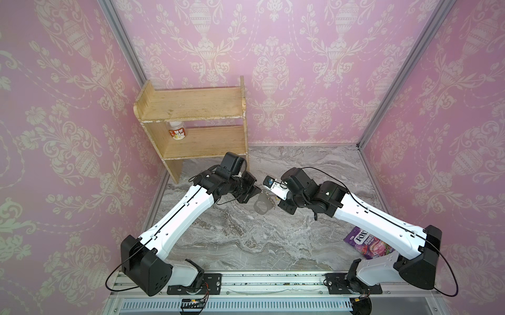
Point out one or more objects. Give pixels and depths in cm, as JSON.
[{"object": "wooden two-tier shelf", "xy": [198, 123], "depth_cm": 115.7}]
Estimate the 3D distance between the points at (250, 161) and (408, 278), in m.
0.848
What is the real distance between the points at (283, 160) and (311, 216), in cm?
36.9
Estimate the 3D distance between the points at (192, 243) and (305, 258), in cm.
48.6
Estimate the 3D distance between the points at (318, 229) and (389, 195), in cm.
45.2
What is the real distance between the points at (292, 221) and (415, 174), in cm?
56.9
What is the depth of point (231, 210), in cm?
94.9
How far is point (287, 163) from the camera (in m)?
1.144
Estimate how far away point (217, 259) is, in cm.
80.9
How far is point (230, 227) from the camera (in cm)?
89.8
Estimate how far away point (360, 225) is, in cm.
47.5
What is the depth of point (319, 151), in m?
1.208
